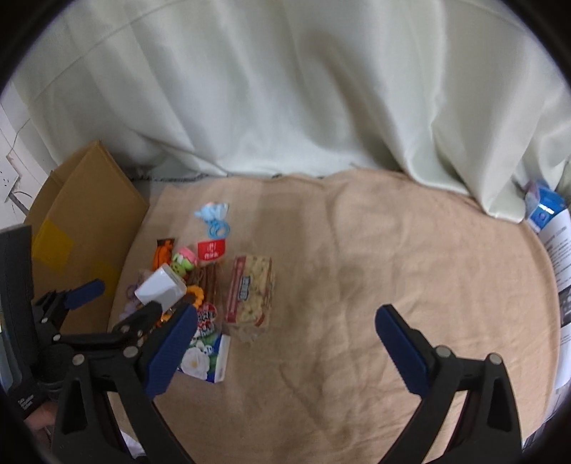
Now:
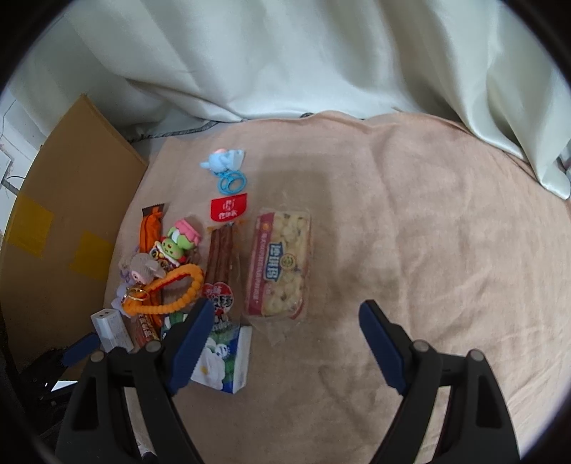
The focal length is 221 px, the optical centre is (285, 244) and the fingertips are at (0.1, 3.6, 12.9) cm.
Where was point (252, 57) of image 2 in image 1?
[235, 125]
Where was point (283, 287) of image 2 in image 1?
[250, 305]
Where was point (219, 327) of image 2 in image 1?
[207, 333]
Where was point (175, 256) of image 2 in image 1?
[180, 274]
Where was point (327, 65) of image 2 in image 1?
[295, 129]
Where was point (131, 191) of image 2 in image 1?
[135, 228]
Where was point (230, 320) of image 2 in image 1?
[214, 327]
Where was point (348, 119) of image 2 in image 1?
[309, 179]
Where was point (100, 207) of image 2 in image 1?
[111, 239]
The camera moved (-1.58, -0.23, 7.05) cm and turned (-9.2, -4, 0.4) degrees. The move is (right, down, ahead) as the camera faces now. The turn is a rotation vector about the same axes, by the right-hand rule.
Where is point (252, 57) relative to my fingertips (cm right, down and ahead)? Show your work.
In image 1: (235, 125)
Lens distortion: too large to triangulate
Depth ≈ 18.0 cm
Right of the camera ≈ -3.8 cm
Down from the camera ≈ -21.1 cm
Offset = (right, down, depth) − fingertips = (-3.8, -21.1, 18.0) − (0.1, 3.6, 12.9) = (-3.9, -24.7, 5.1) cm
Would the fingertips close on that exact spot? no
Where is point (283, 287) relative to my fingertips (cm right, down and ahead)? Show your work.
In image 1: (250, 305)
Lens distortion: too large to triangulate
Depth ≈ 13.0 cm
Right of the camera = (x − centre x) × depth ÷ focal length = (283 − 285) × 13.0 ÷ 221 = -0.1 cm
Down from the camera = (y − centre y) × depth ÷ focal length = (287 − 244) × 13.0 ÷ 221 = 2.5 cm
Offset = (right, down, depth) − fingertips = (-0.1, 2.5, 13.0) − (0.1, 3.6, 12.9) = (-0.2, -1.1, 0.1) cm
Would the fingertips close on that exact spot? yes
